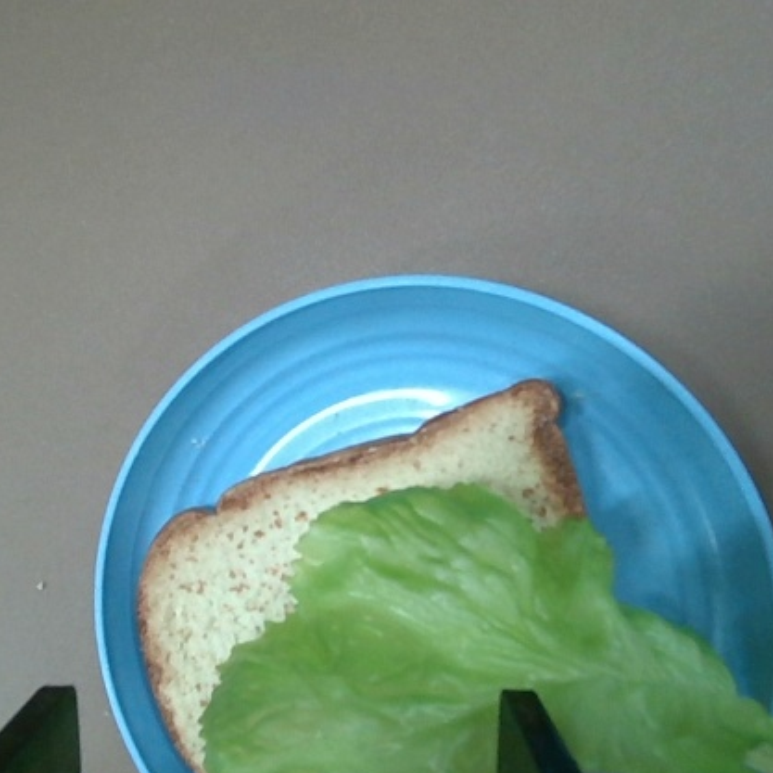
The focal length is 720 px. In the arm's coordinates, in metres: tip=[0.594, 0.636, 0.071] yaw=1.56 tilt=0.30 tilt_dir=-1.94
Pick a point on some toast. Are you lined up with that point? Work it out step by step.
Toast: pixel (217, 568)
Going straight down, the gripper lands at: (296, 707)
Gap right in the image ≈ -0.042 m
Gap up in the image ≈ 0.022 m
Image right, in the arm's axes = (cos(yaw), sin(yaw)) = (cos(1.56), sin(1.56)) = (0.011, 1.000)
Image up, in the arm's axes = (-sin(yaw), cos(yaw)) = (-1.000, 0.011)
Move = gap right × image right + gap up × image up = -0.042 × (0.011, 1.000) + 0.022 × (-1.000, 0.011) = (-0.022, -0.042) m
Target = tip + move = (0.594, 0.636) + (-0.022, -0.042) = (0.572, 0.594) m
Length of the move = √((-0.022)² + (-0.042)²) = 0.047 m
Lined up (within 0.02 m)? 0.047 ≥ 0.02, so no
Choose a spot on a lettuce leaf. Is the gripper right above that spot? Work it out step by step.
Lettuce leaf: pixel (349, 722)
Going straight down, the gripper lands at: (296, 707)
Gap right in the image ≈ 0.013 m
Gap up in the image ≈ -0.003 m
Image right, in the arm's axes = (cos(yaw), sin(yaw)) = (cos(1.56), sin(1.56)) = (0.011, 1.000)
Image up, in the arm's axes = (-sin(yaw), cos(yaw)) = (-1.000, 0.011)
Move = gap right × image right + gap up × image up = 0.013 × (0.011, 1.000) + (-0.003) × (-1.000, 0.011) = (0.003, 0.013) m
Target = tip + move = (0.594, 0.636) + (0.003, 0.013) = (0.597, 0.649) m
Length of the move = √(0.003² + 0.013²) = 0.013 m
Lined up (within 0.02 m)? 0.013 < 0.02, so yes
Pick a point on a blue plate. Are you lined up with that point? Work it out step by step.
Blue plate: pixel (353, 360)
Going straight down, the gripper lands at: (296, 707)
Gap right in the image ≈ -0.002 m
Gap up in the image ≈ 0.085 m
Image right, in the arm's axes = (cos(yaw), sin(yaw)) = (cos(1.56), sin(1.56)) = (0.011, 1.000)
Image up, in the arm's axes = (-sin(yaw), cos(yaw)) = (-1.000, 0.011)
Move = gap right × image right + gap up × image up = -0.002 × (0.011, 1.000) + 0.085 × (-1.000, 0.011) = (-0.085, -0.001) m
Target = tip + move = (0.594, 0.636) + (-0.085, -0.001) = (0.509, 0.635) m
Length of the move = √((-0.085)² + (-0.001)²) = 0.085 m
Lined up (within 0.02 m)? 0.085 ≥ 0.02, so no
